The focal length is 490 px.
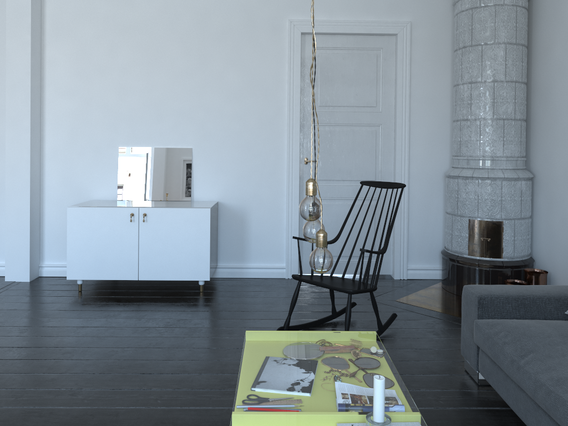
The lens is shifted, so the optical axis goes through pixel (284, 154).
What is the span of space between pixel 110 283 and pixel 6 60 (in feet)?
7.33

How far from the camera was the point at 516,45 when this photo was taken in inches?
160

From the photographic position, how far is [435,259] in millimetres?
4718

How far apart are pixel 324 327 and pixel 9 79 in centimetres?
351

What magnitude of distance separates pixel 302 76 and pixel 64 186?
8.20 ft

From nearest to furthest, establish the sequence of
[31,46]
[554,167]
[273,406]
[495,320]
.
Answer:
[495,320] → [554,167] → [31,46] → [273,406]

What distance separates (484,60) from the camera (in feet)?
13.4

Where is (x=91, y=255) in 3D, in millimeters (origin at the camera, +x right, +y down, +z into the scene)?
(-1621, 851, 4107)

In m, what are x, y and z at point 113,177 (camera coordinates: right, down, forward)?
(-1.62, 0.21, 4.66)

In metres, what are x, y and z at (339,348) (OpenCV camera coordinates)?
(1.10, 3.83, 9.66)

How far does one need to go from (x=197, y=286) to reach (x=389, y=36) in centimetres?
297

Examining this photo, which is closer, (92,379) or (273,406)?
(92,379)

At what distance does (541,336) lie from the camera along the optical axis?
2247 millimetres

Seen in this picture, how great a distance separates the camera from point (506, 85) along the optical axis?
4.06 meters

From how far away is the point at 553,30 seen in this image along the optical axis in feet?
12.9

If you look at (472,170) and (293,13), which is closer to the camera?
(472,170)

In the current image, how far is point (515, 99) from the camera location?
408cm

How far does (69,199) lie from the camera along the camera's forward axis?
15.3 ft

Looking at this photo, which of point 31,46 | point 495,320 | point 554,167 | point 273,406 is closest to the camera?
point 495,320

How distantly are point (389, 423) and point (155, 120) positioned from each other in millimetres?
3751

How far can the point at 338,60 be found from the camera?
4732 millimetres

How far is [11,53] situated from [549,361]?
4.66 meters

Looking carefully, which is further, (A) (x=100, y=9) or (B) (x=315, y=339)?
(B) (x=315, y=339)
